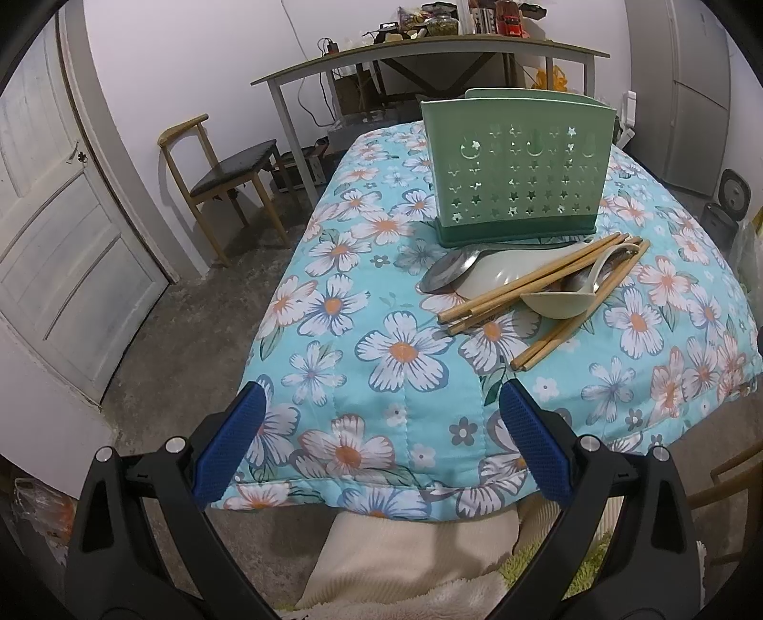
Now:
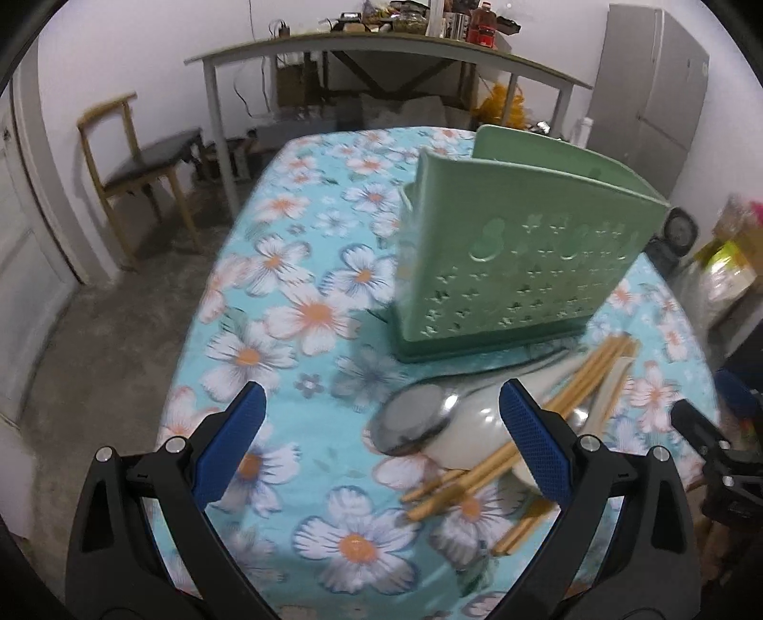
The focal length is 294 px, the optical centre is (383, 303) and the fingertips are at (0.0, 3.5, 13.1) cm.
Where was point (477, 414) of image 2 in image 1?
[493, 266]
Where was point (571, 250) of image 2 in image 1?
[536, 148]
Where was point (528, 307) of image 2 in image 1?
[525, 198]
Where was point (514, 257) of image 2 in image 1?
[493, 155]
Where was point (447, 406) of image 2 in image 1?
[470, 261]
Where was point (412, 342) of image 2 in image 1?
[447, 227]
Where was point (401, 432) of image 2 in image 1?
[439, 278]
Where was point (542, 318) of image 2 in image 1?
[544, 212]
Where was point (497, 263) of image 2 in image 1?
[483, 160]
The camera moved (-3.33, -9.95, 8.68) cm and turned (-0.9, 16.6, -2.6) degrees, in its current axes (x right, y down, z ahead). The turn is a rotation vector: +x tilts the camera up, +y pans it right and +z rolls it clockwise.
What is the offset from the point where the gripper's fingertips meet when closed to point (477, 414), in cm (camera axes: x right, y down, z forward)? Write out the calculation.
Match in image 1: (493, 266)
Lens distortion: too large to triangulate
Estimated depth ≈ 16.5 cm
Right of the camera ≈ 5.8 cm
Down from the camera ≈ 6.8 cm
Offset = (right, down, depth) - fingertips = (5.8, 6.8, 16.5) - (0.0, 3.5, 13.1) = (5.8, 3.3, 3.4) cm
If I closed now, would that point be between the fingertips? no
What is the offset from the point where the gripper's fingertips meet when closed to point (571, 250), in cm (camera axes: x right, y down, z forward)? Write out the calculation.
Match in image 1: (536, 148)
Lens distortion: too large to triangulate
Estimated depth ≈ 13.9 cm
Right of the camera ≈ 10.6 cm
Down from the camera ≈ -3.0 cm
Offset = (right, down, depth) - fingertips = (10.6, -3.0, 13.9) - (0.0, 3.5, 13.1) = (10.6, -6.5, 0.8) cm
If I closed now, would that point be between the fingertips? no
